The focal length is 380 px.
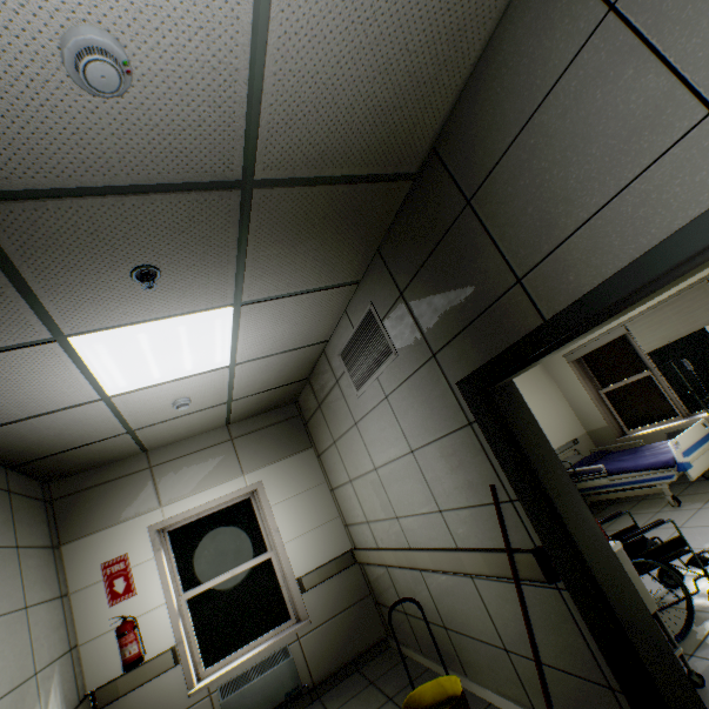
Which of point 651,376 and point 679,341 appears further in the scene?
point 651,376

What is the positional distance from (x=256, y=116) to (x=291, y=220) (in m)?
0.61

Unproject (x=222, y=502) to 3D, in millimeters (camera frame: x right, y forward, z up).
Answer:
(-1657, 4708, -1870)

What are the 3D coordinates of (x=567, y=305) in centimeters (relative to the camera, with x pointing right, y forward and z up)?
(90, 160, 21)

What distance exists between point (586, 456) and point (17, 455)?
751 cm

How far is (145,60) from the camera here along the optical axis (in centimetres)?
117

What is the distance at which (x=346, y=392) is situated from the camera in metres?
3.85

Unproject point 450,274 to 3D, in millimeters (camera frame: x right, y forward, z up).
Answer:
(550, 2152, 454)

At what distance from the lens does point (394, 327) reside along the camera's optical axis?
2.79 meters

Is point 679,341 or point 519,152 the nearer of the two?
point 519,152

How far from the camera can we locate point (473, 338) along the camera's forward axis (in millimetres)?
2122

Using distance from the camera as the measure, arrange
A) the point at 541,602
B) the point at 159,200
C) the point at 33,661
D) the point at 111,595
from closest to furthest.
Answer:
the point at 159,200, the point at 541,602, the point at 33,661, the point at 111,595

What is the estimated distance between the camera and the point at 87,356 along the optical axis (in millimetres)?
2394

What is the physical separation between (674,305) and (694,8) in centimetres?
564

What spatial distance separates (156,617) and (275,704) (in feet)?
5.10

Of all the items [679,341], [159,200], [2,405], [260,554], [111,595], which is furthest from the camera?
[679,341]

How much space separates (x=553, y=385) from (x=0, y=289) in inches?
312

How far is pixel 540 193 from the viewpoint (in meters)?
1.59

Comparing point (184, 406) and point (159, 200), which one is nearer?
point (159, 200)

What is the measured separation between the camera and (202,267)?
6.90 feet

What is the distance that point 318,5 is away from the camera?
123 centimetres

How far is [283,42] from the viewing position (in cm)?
129

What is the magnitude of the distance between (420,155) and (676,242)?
1.28m
